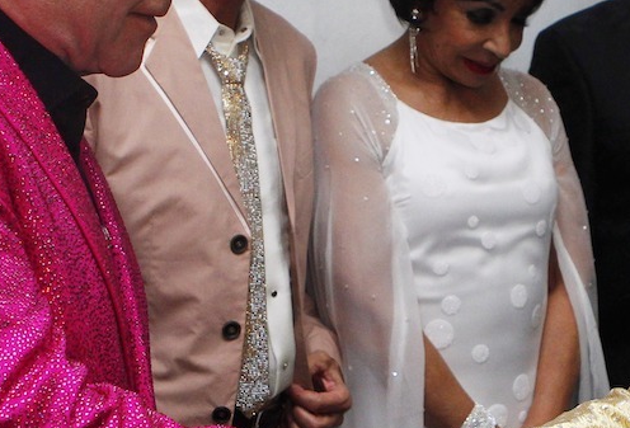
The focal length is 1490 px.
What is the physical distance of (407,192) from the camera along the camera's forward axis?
9.13ft

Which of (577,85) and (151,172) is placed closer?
(151,172)

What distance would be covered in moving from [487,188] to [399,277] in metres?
0.25

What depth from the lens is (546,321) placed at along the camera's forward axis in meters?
2.93

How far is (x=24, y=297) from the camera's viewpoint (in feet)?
4.97

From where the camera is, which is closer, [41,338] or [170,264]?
[41,338]

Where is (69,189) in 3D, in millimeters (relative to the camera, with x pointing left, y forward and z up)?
(269, 1657, 27)

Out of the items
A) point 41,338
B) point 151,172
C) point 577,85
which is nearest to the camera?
point 41,338

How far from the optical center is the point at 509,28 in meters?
2.90

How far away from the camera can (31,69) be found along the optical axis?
168 cm

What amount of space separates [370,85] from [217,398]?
2.33ft

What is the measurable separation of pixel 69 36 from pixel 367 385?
123 cm

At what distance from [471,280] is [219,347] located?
535mm

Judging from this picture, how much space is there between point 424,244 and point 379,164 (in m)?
0.17

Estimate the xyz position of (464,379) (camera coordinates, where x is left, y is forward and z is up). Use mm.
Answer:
(-282, 2804, -312)

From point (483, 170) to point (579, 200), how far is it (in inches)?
10.9

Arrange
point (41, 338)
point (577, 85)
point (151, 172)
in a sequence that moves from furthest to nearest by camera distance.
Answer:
point (577, 85)
point (151, 172)
point (41, 338)

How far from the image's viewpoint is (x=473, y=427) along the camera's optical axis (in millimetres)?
2735

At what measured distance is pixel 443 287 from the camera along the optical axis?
9.16ft

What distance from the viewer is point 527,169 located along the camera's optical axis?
2900mm

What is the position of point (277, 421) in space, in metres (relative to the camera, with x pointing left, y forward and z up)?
(0.07, 2.77, -0.38)

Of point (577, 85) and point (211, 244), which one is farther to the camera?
point (577, 85)

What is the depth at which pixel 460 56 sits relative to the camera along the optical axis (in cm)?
287
